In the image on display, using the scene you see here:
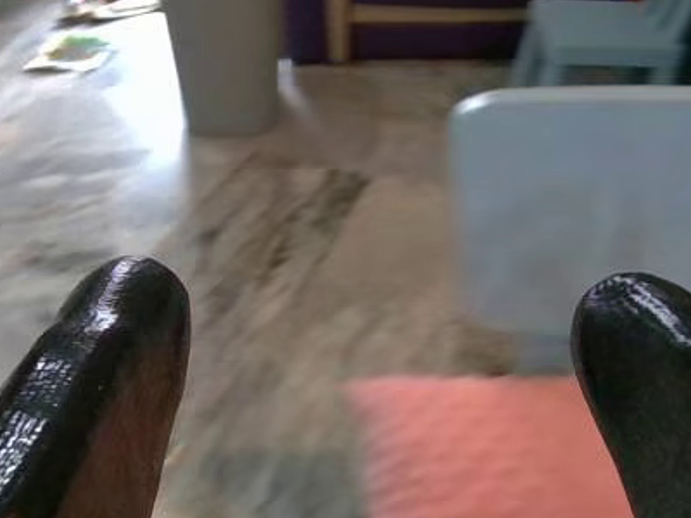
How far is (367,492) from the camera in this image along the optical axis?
0.483 metres

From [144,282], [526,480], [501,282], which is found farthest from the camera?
[501,282]

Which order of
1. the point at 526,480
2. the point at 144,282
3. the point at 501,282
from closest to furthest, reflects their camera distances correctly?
the point at 144,282 < the point at 526,480 < the point at 501,282

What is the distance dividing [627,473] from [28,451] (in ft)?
0.239

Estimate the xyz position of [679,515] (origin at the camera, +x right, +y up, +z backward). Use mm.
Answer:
(37, -29, -79)

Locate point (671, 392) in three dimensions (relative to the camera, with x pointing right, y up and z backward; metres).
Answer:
(0.037, -0.015, -0.080)

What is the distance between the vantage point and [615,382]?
9.4 cm

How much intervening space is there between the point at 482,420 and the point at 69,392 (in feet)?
1.444

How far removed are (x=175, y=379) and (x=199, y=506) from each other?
0.903 meters

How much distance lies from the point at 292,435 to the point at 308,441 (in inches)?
0.98

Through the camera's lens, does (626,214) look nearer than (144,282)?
No

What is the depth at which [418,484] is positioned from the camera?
17.94 inches

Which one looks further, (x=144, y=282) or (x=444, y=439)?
(x=444, y=439)

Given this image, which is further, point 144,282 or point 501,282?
point 501,282

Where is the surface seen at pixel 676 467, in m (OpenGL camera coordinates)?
(0.037, -0.023, -0.079)

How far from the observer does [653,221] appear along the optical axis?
1.645 ft

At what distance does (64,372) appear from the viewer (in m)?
0.070

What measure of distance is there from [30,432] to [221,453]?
0.976 metres

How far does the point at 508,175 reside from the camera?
0.491 meters

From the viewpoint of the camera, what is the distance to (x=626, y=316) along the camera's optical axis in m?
0.092

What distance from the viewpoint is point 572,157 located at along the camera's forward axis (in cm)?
48.4

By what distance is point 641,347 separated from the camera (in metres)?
0.087
